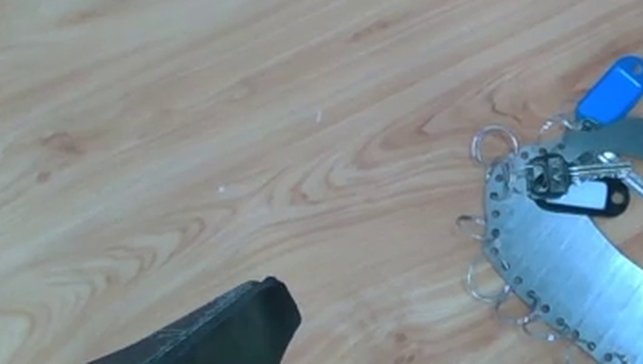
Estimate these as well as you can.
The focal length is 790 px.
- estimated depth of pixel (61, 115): 48.6 centimetres
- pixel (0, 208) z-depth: 47.7 centimetres
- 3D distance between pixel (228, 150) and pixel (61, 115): 10.2 centimetres
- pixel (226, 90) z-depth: 46.1 centimetres
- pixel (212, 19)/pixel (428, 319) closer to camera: pixel (428, 319)
